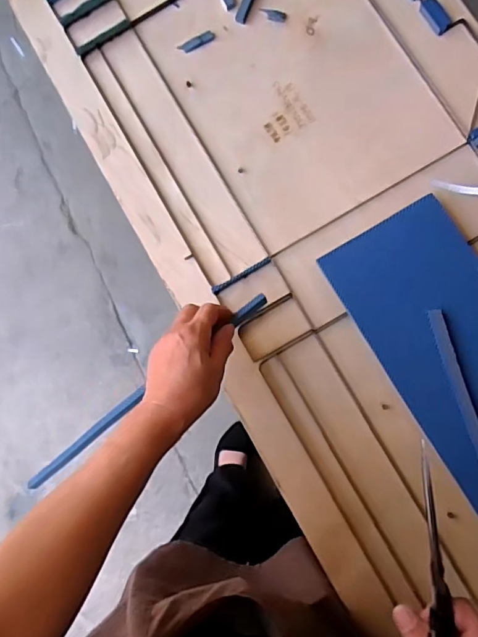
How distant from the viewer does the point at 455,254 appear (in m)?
0.520

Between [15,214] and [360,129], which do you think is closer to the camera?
[360,129]

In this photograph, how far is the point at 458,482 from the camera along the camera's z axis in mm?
515

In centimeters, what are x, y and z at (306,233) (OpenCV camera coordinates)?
(7.7, -9.8, 55.8)

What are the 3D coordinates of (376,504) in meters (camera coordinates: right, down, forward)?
(0.150, 0.203, 0.528)

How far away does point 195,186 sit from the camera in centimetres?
58.9

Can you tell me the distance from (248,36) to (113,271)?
0.919 meters

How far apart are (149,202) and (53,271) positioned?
0.980 m

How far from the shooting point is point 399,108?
0.574m

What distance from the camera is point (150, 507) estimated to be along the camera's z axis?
133.2cm

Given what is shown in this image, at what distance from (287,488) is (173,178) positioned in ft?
1.278

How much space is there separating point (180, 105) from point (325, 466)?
1.524 ft

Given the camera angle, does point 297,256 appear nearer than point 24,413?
Yes

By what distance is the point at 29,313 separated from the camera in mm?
1452

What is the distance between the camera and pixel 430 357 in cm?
52.3

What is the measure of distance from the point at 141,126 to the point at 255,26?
0.187 metres

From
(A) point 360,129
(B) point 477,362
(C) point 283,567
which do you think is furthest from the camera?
(C) point 283,567

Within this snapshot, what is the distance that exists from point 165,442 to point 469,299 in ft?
1.133

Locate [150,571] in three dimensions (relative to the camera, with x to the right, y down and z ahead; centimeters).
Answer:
(-10.9, 31.2, 59.7)

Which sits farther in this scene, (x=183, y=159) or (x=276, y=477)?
(x=183, y=159)

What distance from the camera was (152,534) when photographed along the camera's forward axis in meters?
1.304

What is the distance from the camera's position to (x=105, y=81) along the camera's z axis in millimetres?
613

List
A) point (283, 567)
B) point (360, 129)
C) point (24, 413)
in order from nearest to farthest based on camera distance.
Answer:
point (360, 129) → point (283, 567) → point (24, 413)
